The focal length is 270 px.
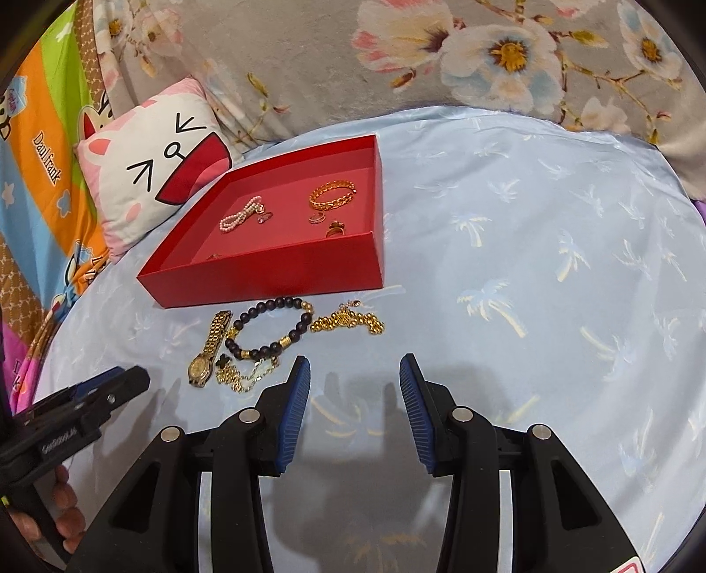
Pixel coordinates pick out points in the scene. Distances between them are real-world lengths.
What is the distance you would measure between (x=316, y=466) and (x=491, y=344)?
0.407ft

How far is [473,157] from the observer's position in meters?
0.301

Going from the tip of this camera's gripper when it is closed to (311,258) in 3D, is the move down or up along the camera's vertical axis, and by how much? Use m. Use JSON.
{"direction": "up", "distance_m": 0.062}

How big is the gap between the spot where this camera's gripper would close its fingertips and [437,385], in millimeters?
45

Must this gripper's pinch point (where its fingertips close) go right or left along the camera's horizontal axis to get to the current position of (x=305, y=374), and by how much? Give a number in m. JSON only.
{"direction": "left", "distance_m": 0.022}

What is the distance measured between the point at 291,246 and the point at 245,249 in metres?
0.133

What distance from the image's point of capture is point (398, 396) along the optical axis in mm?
144

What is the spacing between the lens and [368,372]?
159 mm

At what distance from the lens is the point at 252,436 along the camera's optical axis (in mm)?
70

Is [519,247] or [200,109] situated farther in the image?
[200,109]

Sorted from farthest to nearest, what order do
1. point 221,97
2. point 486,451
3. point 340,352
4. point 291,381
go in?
point 221,97 → point 340,352 → point 291,381 → point 486,451

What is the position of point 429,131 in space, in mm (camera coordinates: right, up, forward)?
(114, 252, 352)

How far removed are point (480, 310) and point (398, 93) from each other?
0.439m

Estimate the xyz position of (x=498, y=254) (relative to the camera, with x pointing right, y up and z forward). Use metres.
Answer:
(0.116, 0.034, 0.198)

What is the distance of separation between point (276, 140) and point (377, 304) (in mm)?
535

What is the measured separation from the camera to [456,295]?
18.2 centimetres

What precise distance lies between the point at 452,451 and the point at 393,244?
190 mm

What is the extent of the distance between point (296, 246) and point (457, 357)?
123 millimetres

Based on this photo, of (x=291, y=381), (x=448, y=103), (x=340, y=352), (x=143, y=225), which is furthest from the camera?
(x=143, y=225)

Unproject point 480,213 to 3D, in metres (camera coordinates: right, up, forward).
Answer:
(0.123, 0.080, 0.238)

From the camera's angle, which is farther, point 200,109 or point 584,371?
point 200,109

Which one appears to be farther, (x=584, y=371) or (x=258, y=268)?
(x=258, y=268)

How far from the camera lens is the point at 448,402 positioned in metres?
0.086

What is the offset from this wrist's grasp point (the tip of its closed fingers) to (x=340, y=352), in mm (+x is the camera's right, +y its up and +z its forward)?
(-10, 1, 43)

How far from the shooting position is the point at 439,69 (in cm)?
32.7

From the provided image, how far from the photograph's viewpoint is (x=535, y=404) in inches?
4.64

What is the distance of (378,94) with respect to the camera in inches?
15.90
